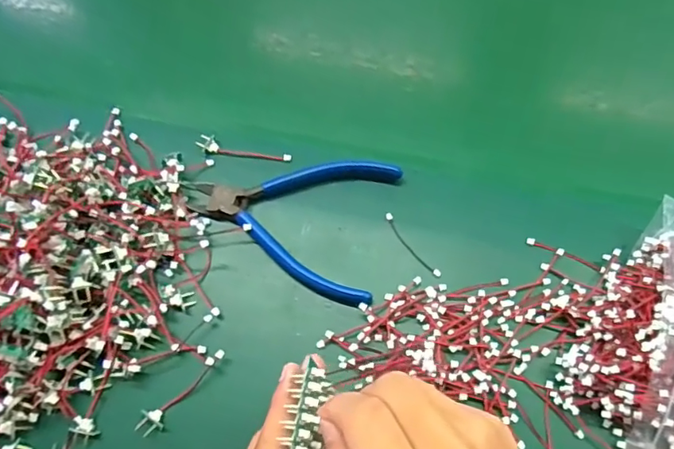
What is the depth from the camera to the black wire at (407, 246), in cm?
35.9
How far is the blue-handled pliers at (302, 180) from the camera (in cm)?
36.0
